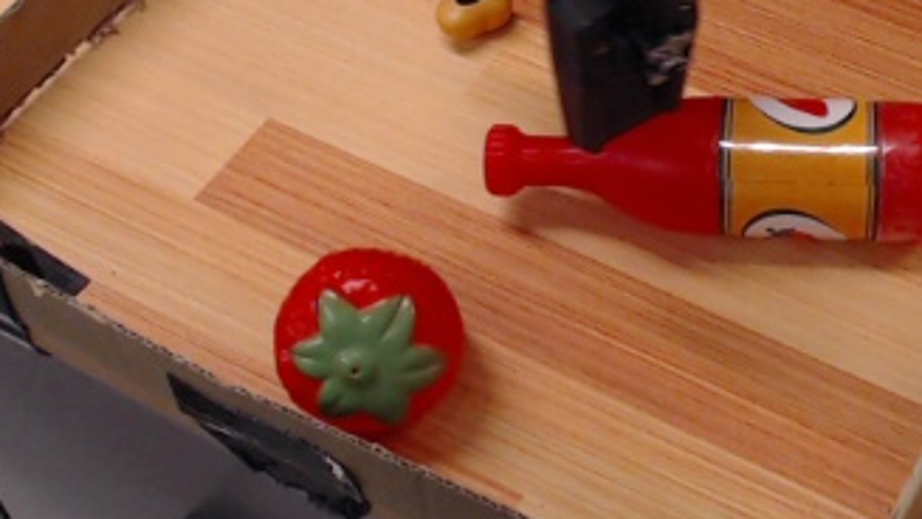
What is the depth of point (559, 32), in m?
0.344
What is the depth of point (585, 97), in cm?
35.1
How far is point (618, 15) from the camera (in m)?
0.335
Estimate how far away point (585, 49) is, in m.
0.337
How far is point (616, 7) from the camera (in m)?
0.334
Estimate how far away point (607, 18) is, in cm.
33.3
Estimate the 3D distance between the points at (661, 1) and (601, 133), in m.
0.047
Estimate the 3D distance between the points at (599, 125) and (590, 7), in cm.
3.5
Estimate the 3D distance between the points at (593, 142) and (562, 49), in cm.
2.8
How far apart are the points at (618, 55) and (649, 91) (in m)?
0.032
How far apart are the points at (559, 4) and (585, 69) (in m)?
0.014
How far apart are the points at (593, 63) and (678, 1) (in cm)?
2.1
